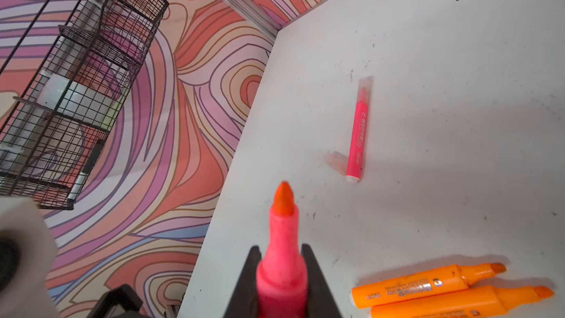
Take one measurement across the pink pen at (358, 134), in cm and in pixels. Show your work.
True size ≈ 13.9 cm
Edge pixels: (352, 182), (366, 77)
Apparent size = √((366 - 352)² + (182 - 77)²) = 106 px
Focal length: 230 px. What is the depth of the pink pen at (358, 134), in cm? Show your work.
Distance from the camera = focal length · true size / apparent size = 230 · 13.9 / 106 = 30.2 cm
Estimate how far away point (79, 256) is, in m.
0.454
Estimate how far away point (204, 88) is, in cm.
59.6
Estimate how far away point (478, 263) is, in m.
0.170
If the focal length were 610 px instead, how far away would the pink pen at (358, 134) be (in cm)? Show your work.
Distance from the camera = focal length · true size / apparent size = 610 · 13.9 / 106 = 80.0 cm
